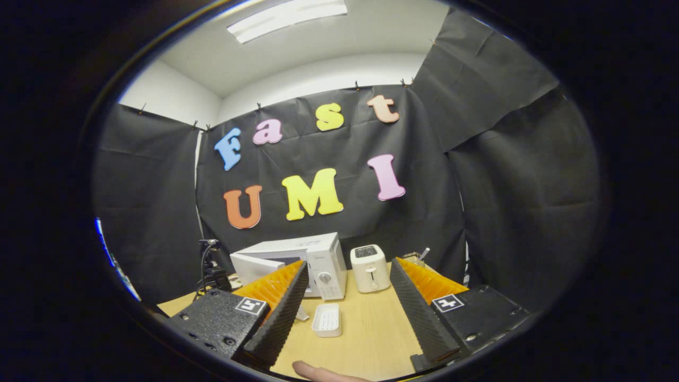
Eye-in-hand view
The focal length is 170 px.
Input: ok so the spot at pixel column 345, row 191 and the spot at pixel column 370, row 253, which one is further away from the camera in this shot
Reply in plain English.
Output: The spot at pixel column 345, row 191 lies farther out.
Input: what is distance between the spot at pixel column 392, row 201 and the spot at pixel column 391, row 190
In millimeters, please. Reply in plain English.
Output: It comes to 71 mm.
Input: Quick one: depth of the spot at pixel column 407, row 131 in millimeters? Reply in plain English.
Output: Approximately 982 mm.
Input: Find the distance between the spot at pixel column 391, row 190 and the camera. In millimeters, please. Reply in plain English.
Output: The camera is 961 mm from the spot at pixel column 391, row 190.
